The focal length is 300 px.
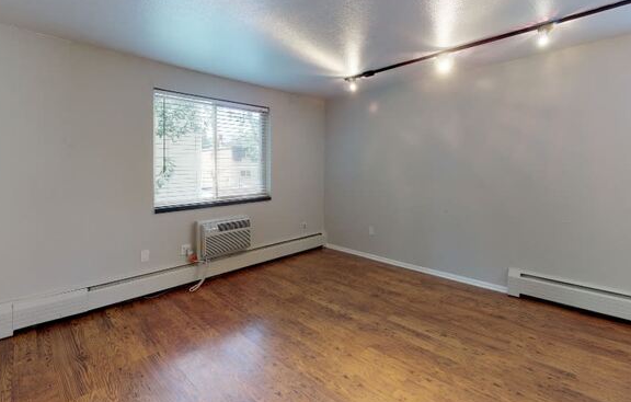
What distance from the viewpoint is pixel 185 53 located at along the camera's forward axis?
277 centimetres

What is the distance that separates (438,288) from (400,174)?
1.50 metres

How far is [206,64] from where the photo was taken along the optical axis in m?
3.07

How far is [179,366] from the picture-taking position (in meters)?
2.00

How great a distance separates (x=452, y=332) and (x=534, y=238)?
1445 millimetres

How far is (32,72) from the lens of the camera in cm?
232

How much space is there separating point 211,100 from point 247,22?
1.47 metres

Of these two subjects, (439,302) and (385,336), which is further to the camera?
(439,302)

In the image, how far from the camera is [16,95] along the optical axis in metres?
2.26

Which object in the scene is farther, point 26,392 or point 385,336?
point 385,336

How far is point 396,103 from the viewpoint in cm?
403

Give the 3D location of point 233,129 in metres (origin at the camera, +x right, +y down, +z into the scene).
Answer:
(-1.05, -0.91, 3.80)

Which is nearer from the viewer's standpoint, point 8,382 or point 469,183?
point 8,382

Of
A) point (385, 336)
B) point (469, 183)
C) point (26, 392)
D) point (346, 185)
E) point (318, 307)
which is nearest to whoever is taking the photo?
point (26, 392)

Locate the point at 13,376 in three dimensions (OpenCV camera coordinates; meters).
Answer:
(-1.91, 1.10, 1.85)

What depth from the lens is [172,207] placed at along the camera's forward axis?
10.5 ft

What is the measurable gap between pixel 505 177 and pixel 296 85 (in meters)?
2.71

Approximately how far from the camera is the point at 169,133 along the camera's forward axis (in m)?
3.17

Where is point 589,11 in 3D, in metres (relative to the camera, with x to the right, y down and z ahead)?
(1.92, -1.34, 2.17)

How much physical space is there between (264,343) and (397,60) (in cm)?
292

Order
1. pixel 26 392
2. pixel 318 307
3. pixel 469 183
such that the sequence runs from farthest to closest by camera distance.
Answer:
pixel 469 183 > pixel 318 307 > pixel 26 392

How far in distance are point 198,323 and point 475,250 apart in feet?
9.88

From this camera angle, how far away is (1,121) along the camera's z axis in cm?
221
